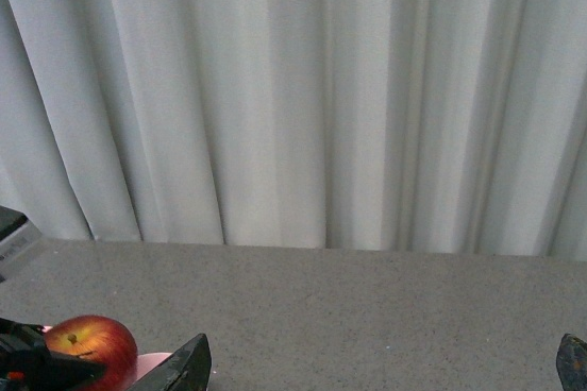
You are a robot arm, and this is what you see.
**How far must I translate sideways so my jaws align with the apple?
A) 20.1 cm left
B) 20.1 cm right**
A) 20.1 cm left

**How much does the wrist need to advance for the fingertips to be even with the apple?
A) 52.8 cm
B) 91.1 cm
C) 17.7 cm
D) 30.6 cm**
C) 17.7 cm

